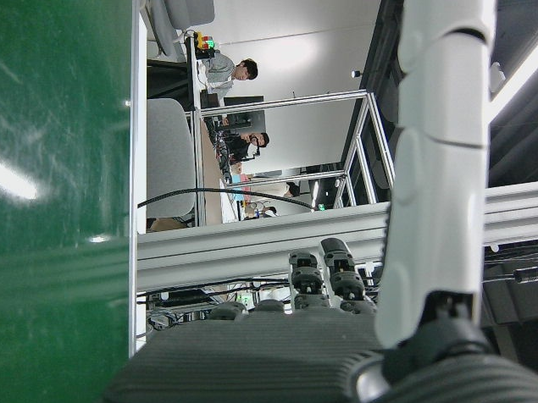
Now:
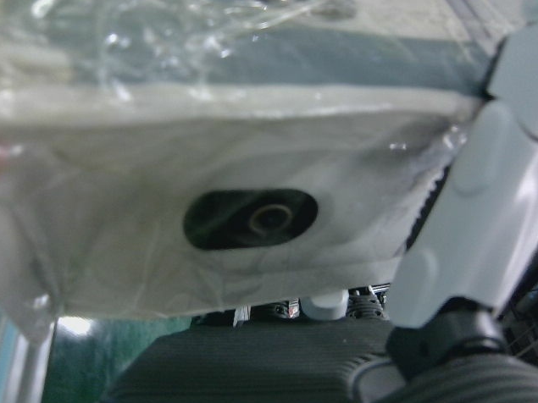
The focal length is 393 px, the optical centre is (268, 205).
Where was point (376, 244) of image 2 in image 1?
out of view
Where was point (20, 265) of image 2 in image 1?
out of view
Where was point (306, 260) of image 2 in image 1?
out of view
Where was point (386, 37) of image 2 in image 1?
out of view
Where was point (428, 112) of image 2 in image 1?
out of view
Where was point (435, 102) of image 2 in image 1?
out of view
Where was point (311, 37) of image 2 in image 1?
out of view
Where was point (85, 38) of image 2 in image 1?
out of view
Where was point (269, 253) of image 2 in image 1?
out of view
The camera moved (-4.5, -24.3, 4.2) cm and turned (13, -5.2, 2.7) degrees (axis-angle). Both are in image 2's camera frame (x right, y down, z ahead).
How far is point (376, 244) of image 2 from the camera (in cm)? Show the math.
In image 1: out of view, so can't triangulate
Depth by eye ≈ 17.0 cm
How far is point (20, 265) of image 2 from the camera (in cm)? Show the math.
In image 1: out of view, so can't triangulate
Depth by eye ≈ 13.1 cm
